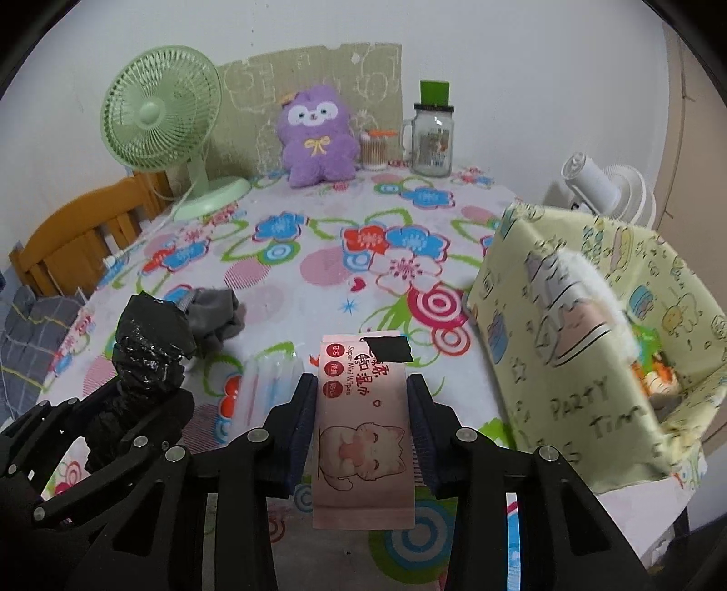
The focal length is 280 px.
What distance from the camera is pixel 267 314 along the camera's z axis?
0.753ft

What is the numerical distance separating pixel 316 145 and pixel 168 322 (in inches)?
16.40

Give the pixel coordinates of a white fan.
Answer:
(600, 182)

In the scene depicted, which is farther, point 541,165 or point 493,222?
point 541,165

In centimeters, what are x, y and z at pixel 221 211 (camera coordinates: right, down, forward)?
(-24.1, -17.2, 41.6)

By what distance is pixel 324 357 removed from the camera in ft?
0.43

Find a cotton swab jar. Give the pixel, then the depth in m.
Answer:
(375, 150), 0.474 m

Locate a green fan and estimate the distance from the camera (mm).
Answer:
(159, 118), 249 mm

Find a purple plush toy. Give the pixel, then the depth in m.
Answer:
[318, 137], 0.408 m

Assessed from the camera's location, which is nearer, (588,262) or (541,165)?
(588,262)

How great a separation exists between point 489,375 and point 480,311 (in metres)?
0.05

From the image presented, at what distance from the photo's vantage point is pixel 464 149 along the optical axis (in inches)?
21.63

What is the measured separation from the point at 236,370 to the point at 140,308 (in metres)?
0.10

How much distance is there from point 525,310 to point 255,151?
2.000 feet

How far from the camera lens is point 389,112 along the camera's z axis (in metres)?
0.48

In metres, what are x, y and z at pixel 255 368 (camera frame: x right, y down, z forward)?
(-0.077, 0.041, 0.191)

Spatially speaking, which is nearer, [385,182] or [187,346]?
[187,346]

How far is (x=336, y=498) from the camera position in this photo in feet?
0.30

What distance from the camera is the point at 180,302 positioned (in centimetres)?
19.2

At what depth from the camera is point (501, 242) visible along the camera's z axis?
0.479 feet

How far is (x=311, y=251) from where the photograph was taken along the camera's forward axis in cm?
29.6

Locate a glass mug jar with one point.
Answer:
(434, 137)

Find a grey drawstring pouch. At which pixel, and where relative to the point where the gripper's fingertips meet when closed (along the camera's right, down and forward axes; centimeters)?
(218, 314), offset (-11.0, -3.4, 6.5)
